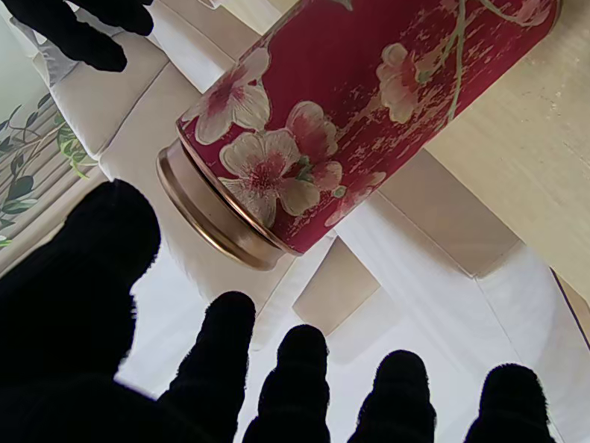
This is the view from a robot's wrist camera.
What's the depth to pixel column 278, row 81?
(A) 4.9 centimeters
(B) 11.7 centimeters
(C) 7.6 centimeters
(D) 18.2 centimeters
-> D
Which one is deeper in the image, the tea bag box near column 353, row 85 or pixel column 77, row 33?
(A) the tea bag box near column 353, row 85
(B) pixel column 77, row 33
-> B
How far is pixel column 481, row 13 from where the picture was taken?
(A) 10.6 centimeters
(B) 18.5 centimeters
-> B
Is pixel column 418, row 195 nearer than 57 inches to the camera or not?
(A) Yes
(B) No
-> A
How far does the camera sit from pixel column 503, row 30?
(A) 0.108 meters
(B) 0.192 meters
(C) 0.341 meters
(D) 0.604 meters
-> B
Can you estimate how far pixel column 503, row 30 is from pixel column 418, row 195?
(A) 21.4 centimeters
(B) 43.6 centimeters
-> B
